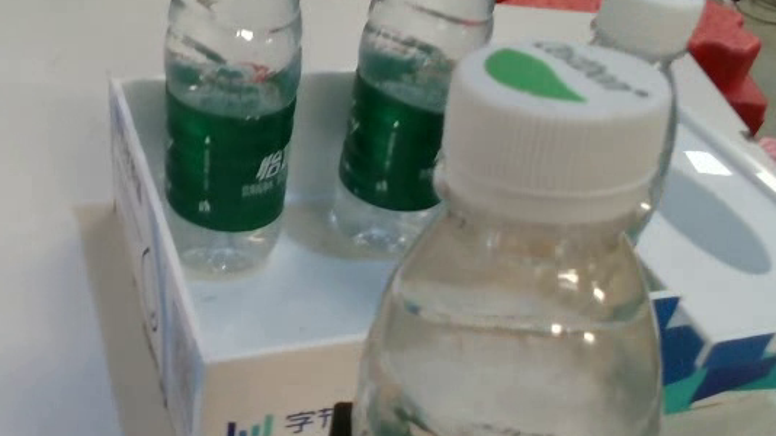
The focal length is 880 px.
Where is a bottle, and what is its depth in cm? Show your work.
Position in the image: (234, 15)
Opposite edges: (167, 105), (294, 109)
Apparent span = sqrt((294 - 167)^2 + (109 - 105)^2) = 127 px
True span ≈ 5.5 cm
Distance from the camera = focal length * true span / apparent span = 880 * 5.5 / 127 = 38.1 cm
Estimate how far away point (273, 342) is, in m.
0.41
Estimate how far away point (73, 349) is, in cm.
40.0
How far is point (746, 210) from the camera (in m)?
0.41
